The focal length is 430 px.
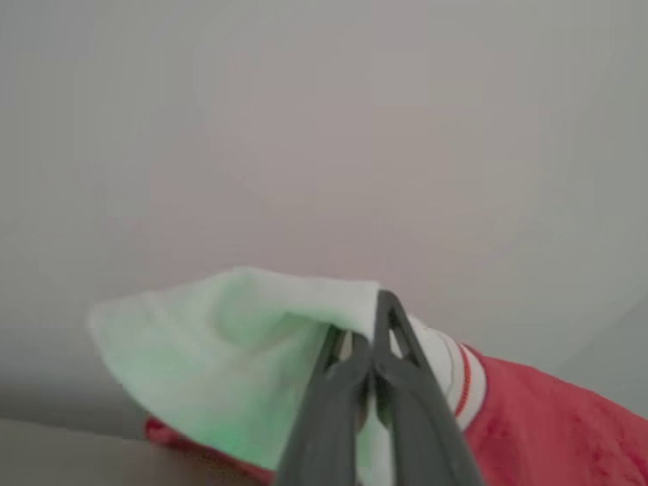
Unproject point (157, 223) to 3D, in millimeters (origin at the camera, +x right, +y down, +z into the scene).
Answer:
(-114, -13, 307)

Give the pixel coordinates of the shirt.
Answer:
(580,443)

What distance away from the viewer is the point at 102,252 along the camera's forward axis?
12.12 inches

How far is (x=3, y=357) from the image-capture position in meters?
0.330

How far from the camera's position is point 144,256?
31.6 cm

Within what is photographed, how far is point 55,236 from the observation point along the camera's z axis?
11.58 inches

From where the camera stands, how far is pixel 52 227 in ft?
0.955

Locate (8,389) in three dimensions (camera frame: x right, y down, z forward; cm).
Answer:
(-24.2, 11.2, 34.5)

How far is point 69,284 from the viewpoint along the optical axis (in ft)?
1.027

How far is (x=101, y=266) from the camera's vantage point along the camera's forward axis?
0.312 meters

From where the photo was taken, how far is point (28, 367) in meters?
0.339
